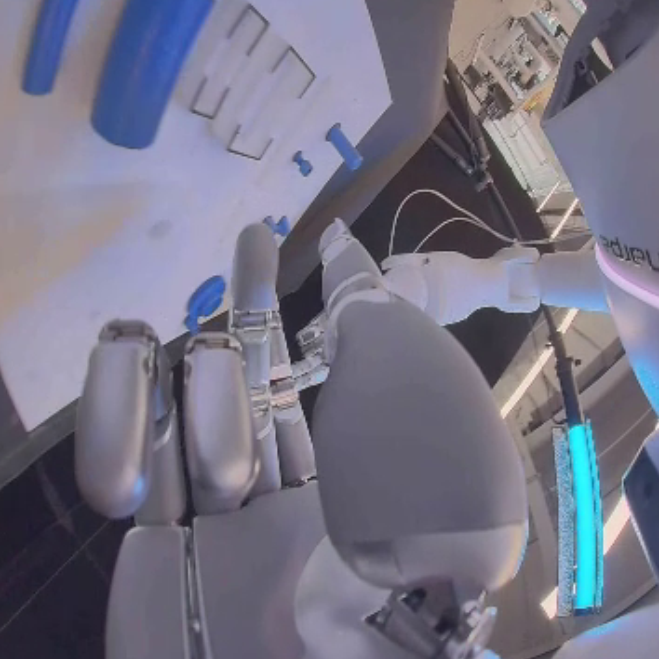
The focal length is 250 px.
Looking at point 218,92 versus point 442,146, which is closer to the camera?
point 218,92

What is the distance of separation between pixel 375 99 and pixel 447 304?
27.2cm

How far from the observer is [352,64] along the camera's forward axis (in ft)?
0.587

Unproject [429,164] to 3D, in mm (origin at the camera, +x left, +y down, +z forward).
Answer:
(-315, -416, 694)

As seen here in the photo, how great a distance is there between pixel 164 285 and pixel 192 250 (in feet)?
0.143

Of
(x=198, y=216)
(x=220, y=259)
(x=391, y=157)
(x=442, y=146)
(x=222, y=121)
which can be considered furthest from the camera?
(x=442, y=146)

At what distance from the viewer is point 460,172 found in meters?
0.664

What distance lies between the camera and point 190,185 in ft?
0.516

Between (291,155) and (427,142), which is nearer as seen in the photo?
(291,155)

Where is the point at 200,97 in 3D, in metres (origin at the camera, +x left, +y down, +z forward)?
(0.068, -0.099, 0.101)

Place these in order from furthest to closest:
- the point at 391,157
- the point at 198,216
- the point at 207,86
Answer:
the point at 391,157
the point at 198,216
the point at 207,86

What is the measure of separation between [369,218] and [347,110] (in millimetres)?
570

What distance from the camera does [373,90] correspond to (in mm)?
237

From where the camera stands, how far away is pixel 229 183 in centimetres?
19.3

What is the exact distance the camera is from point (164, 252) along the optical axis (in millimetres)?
187

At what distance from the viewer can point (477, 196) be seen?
2.197 ft

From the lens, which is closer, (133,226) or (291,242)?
(133,226)

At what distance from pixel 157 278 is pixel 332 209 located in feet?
1.237

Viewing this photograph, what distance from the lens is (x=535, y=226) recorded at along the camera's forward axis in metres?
1.071

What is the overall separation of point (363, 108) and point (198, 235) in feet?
0.727

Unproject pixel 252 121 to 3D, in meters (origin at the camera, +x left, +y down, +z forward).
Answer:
(0.049, -0.108, 0.137)

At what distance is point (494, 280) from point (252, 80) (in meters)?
0.475

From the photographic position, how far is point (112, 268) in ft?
0.462
